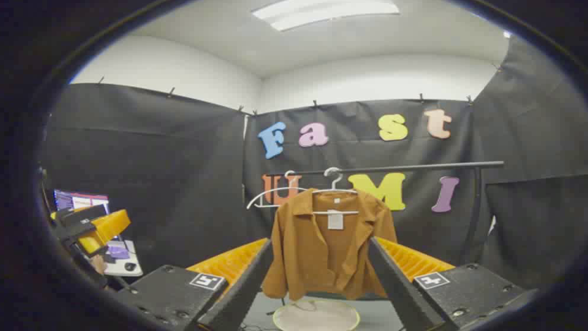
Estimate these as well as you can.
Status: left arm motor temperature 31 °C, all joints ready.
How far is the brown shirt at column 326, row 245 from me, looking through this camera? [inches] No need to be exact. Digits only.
22
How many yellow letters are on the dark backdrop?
There are two yellow letters.
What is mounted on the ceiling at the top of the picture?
It is a bright rectangular light panel.
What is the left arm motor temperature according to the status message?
The left arm motor temperature is 31 °C.
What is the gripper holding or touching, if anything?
The grippers appear to be holding the sides of a brown garment.
